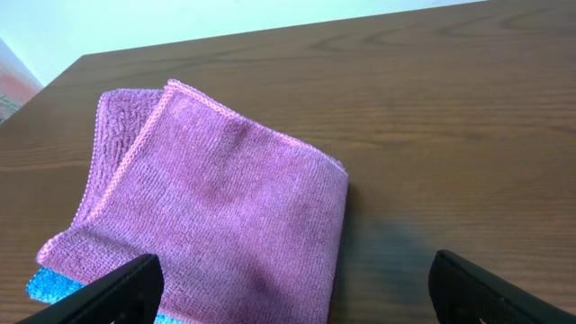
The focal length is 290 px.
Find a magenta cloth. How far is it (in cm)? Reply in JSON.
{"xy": [214, 193], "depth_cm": 17.3}
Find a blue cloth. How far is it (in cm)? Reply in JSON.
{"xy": [50, 287], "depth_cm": 16.9}
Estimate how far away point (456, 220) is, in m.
0.237
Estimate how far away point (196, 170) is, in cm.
17.0
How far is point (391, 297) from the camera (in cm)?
20.6
